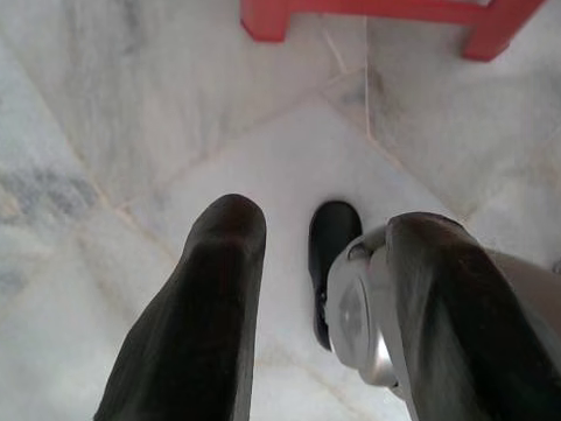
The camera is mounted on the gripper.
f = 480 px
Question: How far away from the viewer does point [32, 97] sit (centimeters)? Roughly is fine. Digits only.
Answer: 65

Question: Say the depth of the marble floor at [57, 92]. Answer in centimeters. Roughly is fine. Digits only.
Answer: 64

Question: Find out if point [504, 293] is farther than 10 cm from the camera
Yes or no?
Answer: No.

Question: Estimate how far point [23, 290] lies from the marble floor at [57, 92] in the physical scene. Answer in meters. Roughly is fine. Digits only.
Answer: 0.28

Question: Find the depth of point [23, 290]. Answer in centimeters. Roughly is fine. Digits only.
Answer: 67

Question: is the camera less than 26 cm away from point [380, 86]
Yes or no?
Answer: No.

